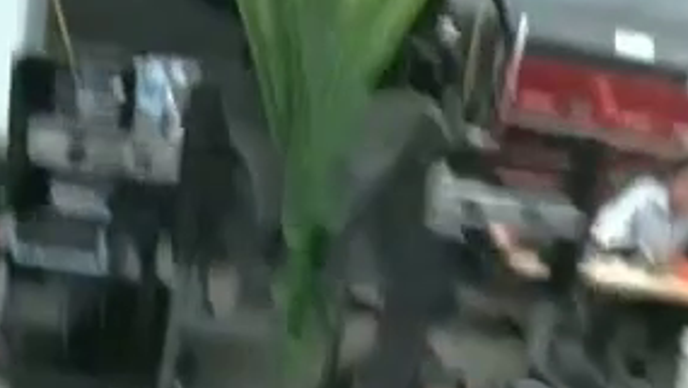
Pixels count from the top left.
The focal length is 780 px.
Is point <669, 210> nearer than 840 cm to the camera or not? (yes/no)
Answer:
Yes.
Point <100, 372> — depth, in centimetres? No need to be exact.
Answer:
272 cm.
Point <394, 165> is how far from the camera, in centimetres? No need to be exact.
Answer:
21 cm.
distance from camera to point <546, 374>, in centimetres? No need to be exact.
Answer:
245 cm.
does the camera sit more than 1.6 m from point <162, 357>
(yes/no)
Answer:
Yes.
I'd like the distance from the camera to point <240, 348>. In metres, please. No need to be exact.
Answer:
3.29 m.
